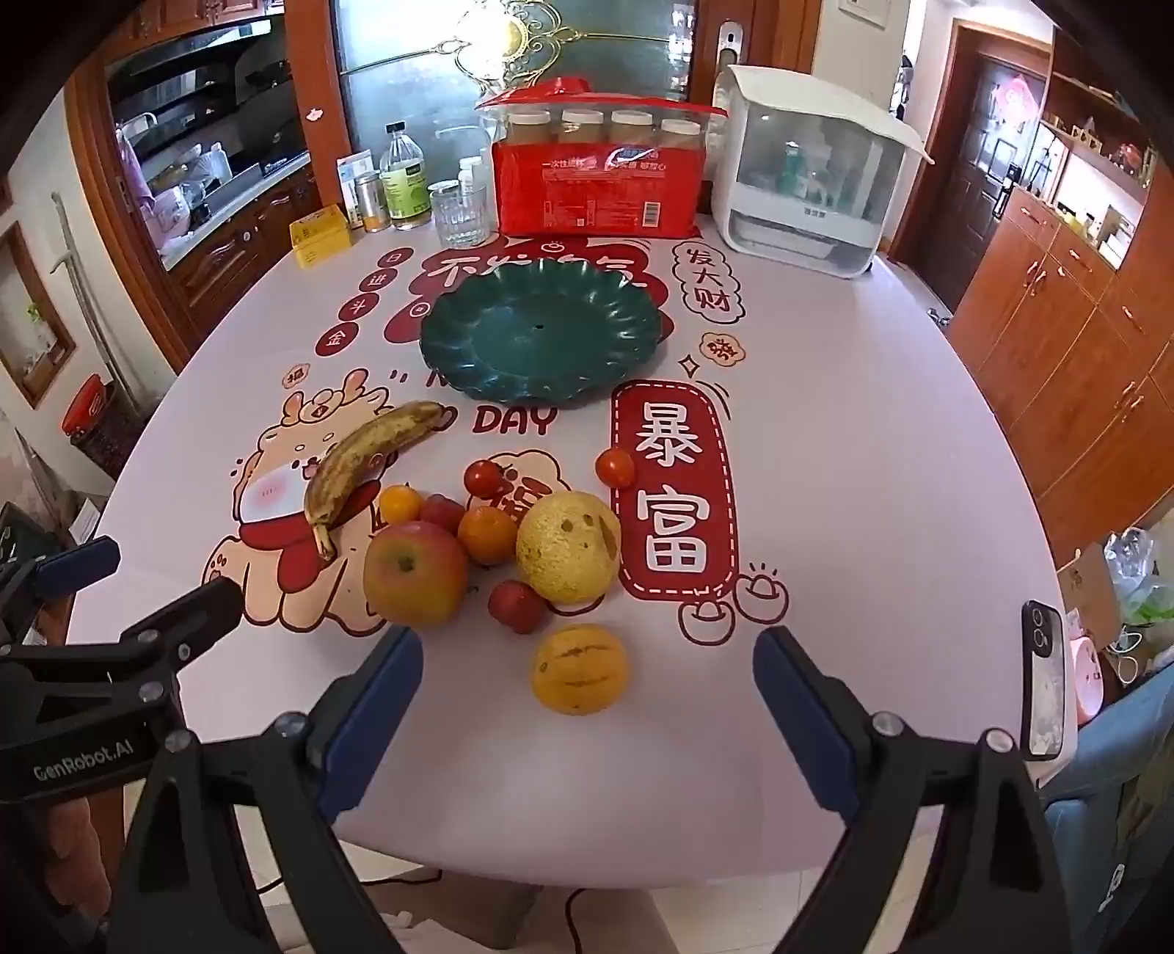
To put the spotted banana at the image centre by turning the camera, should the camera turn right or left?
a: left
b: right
a: left
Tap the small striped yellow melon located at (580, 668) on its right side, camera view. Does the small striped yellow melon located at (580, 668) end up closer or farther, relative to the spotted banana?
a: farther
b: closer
b: closer
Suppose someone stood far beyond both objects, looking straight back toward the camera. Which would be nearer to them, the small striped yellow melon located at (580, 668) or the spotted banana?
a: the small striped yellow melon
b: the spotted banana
b: the spotted banana
